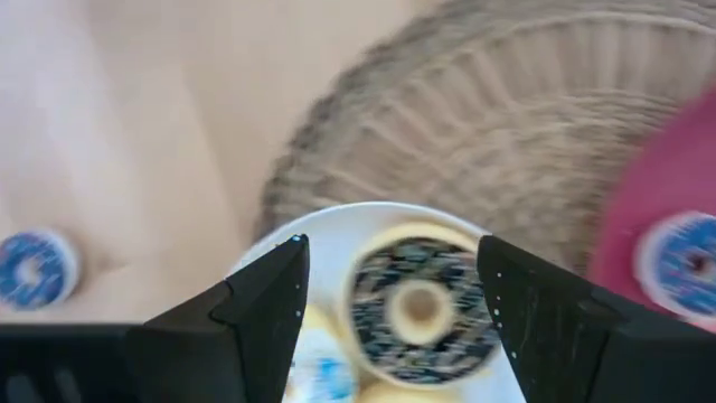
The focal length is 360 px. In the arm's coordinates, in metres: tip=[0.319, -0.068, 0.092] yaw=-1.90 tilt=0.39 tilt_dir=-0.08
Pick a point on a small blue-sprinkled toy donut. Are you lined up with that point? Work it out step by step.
Small blue-sprinkled toy donut: pixel (38, 256)
Going straight down, the gripper lands at: (391, 241)
Offset right in the image ≈ -0.208 m
Offset up in the image ≈ -0.014 m
Image right, in the arm's axes = (cos(yaw), sin(yaw)) = (cos(-1.90), sin(-1.90)) = (-0.323, -0.946)
Image up, in the arm's axes = (-sin(yaw), cos(yaw)) = (0.946, -0.323)
Move = offset right · image right + offset up · image up = -0.208 · (-0.323, -0.946) + (-0.014) · (0.946, -0.323) = (0.054, 0.201) m
Target = tip + move = (0.319, -0.068) + (0.054, 0.201) = (0.373, 0.133) m
Distance to move = √(0.054² + 0.201²) = 0.208 m
Lined up (within 0.02 m)? 0.208 ≥ 0.02, so no
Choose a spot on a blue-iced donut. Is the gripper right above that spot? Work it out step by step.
Blue-iced donut: pixel (677, 246)
Going straight down, the gripper lands at: (391, 241)
Offset right in the image ≈ 0.136 m
Offset up in the image ≈ -0.003 m
Image right, in the arm's axes = (cos(yaw), sin(yaw)) = (cos(-1.90), sin(-1.90)) = (-0.323, -0.946)
Image up, in the arm's axes = (-sin(yaw), cos(yaw)) = (0.946, -0.323)
Move = offset right · image right + offset up · image up = 0.136 · (-0.323, -0.946) + (-0.003) · (0.946, -0.323) = (-0.047, -0.128) m
Target = tip + move = (0.319, -0.068) + (-0.047, -0.128) = (0.272, -0.196) m
Distance to move = √((-0.047)² + (-0.128)²) = 0.136 m
Lined up (within 0.02 m)? 0.136 ≥ 0.02, so no
